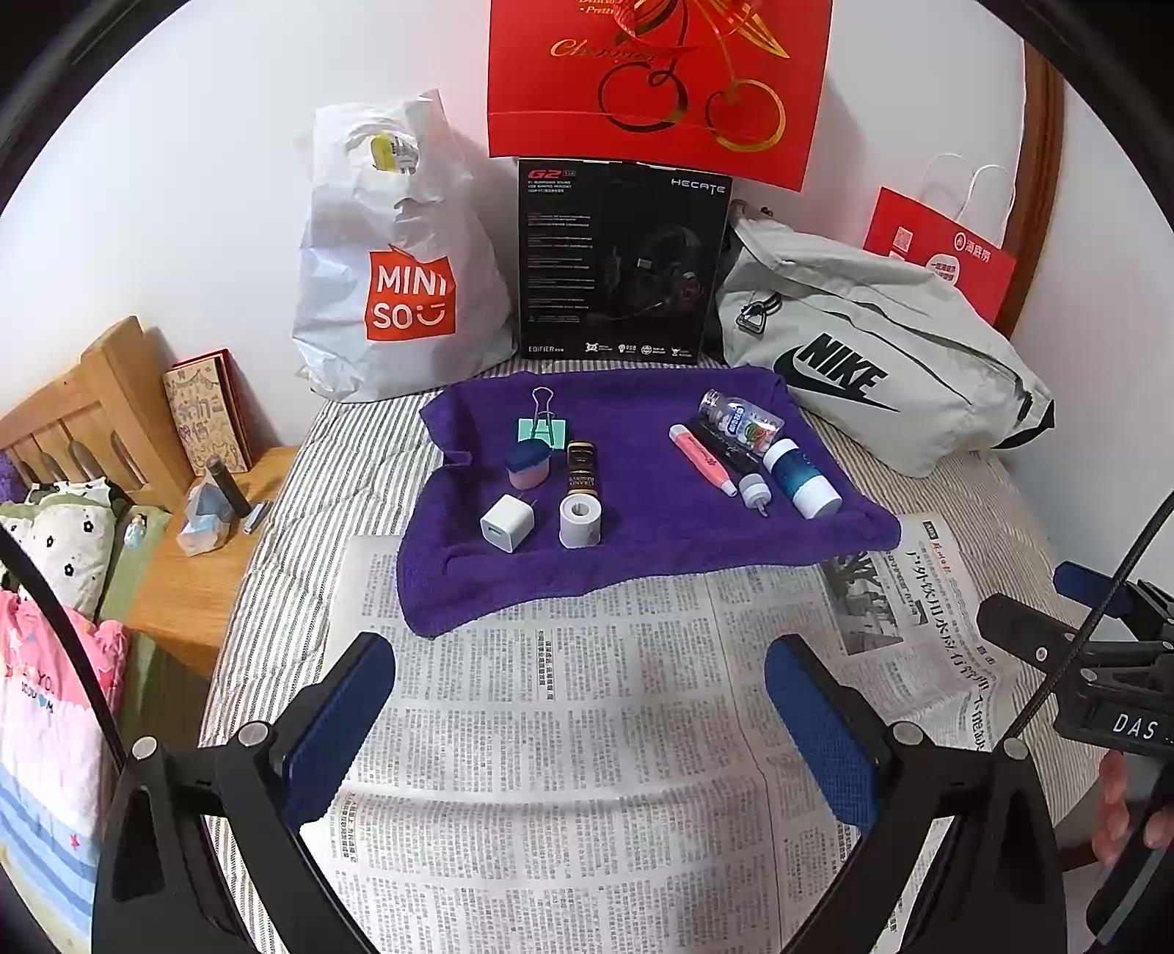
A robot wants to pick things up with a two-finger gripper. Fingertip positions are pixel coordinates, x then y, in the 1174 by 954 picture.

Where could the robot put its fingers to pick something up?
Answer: [[734, 506], [772, 493]]

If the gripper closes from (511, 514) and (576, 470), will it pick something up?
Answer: No

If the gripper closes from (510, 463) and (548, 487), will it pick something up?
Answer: Yes

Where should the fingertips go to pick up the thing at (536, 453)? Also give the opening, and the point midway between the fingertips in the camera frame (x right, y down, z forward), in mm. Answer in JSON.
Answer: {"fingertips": [[494, 494], [560, 455]], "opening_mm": 68, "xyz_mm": [-42, -28, 363]}

